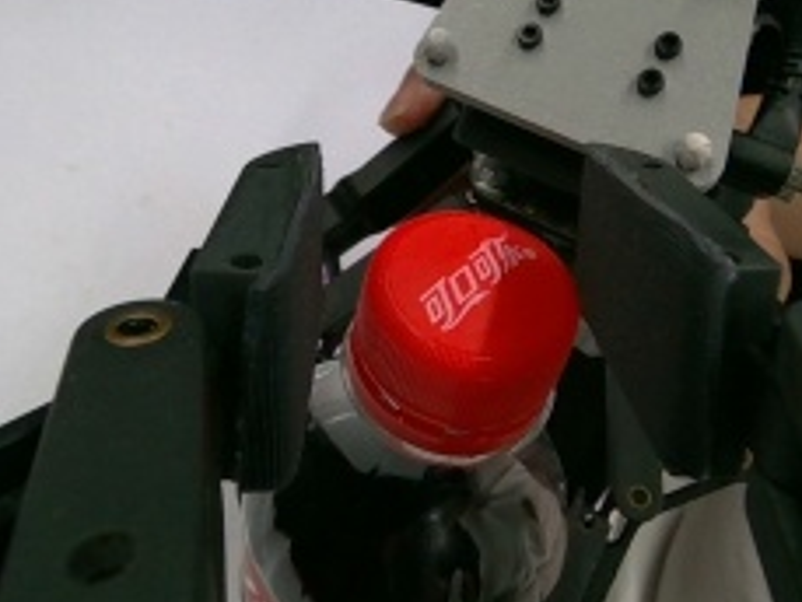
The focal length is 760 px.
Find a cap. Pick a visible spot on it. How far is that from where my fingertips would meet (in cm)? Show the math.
Where the fingertips would meet: pixel (470, 213), depth ≈ 11.2 cm
Cap: pixel (464, 320), depth ≈ 10.7 cm
Forward = object depth − fingertip depth = 10.7 − 11.2 = -0.5 cm
Right of the fingertips ≈ -0.1 cm
Down from the fingertips ≈ 1.5 cm
Distance = √(forward² + right² + down²) = √((-0.5)² + (-0.1)² + 1.5²) = 1.6 cm
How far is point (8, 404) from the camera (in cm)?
29.3
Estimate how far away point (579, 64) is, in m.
0.134
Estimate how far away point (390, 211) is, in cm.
19.3
